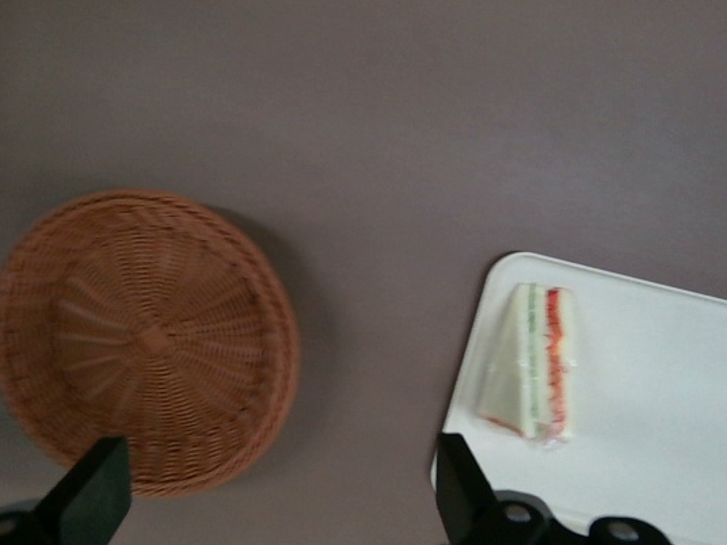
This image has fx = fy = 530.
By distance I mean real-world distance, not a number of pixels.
Between the spot at (375,151) and the spot at (468,320), what's the distance?
I get 18.3 centimetres.
Give me the range from the camera to the spot at (486,126).
It's roughly 47.7 centimetres from the lens.
Let me know the depth of the spot at (76,416).
The spot at (76,416) sits about 52.3 centimetres away.
Compute the norm of the vector from the spot at (665,69) to the spot at (370,378).
It's about 38.8 centimetres.
What's the range from the camera to the spot at (375,151)?
Maybe 48.5 centimetres.
Check: the spot at (665,69) nearer than 80 centimetres to camera? True or false?
true
How far is the spot at (370,378) from where the picture was taken?
Estimated at 52.2 centimetres.
what is distance of the spot at (338,209) to the camera
49.5 centimetres or so.
